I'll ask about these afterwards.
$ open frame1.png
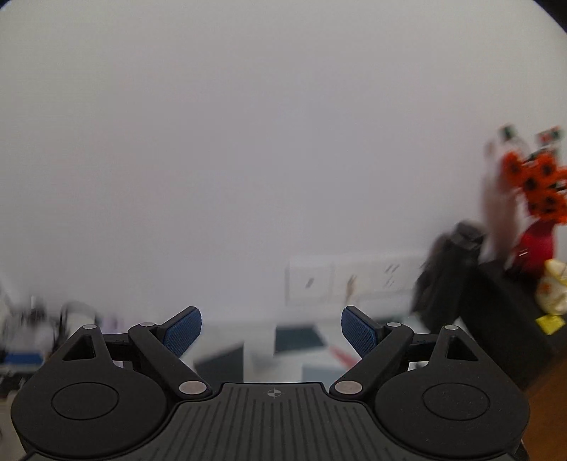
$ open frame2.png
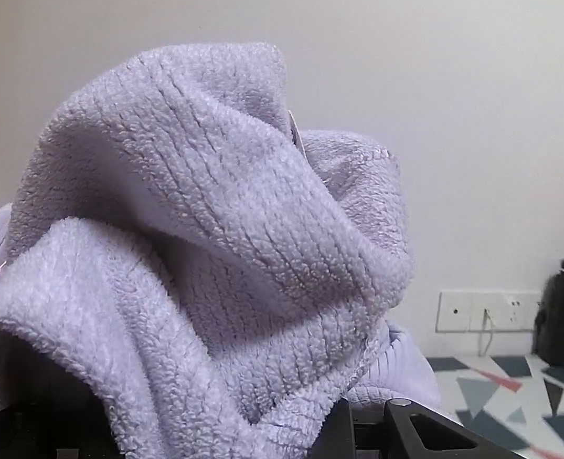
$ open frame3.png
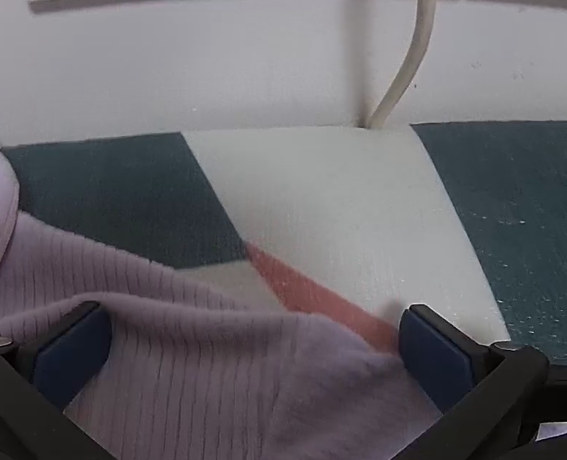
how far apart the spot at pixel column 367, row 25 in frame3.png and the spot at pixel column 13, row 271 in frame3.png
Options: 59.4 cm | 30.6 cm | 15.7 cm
15.7 cm
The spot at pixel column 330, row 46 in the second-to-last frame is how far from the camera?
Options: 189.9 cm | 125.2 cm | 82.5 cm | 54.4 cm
82.5 cm
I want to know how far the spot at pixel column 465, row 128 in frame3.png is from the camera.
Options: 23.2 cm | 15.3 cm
23.2 cm
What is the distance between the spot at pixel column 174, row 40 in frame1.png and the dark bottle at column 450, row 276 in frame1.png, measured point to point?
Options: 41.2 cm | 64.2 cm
64.2 cm
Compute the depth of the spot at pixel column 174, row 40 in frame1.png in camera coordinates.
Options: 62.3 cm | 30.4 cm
30.4 cm
